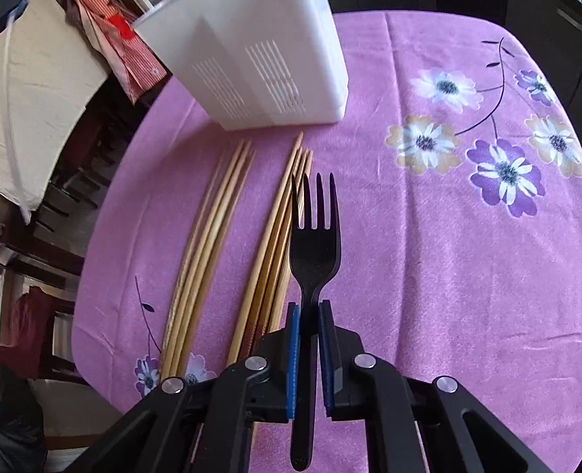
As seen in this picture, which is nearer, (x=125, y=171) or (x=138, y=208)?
(x=138, y=208)

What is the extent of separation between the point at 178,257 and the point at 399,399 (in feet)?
0.713

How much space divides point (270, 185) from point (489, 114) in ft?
0.697

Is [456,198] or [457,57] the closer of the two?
[456,198]

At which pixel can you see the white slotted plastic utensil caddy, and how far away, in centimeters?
(259, 49), 15.3 centimeters

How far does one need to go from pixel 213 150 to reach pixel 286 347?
234 millimetres

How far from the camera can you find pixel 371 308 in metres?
0.158

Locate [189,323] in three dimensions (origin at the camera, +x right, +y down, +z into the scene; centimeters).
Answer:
(-8.3, 7.0, 19.8)

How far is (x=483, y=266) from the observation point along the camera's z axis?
139mm

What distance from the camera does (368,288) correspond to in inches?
6.40

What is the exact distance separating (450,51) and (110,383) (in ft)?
1.772

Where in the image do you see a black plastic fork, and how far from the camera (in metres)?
(314, 260), 0.130 metres

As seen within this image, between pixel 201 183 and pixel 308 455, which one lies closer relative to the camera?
pixel 308 455

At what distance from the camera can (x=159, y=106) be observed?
372 mm

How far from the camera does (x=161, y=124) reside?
33.9 cm

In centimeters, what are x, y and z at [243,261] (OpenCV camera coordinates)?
(-3.7, 1.9, 20.2)

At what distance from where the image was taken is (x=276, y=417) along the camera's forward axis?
0.063m

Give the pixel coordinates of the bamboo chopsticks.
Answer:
[209, 239]

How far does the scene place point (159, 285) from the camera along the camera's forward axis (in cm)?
22.5

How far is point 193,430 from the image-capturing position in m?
0.059
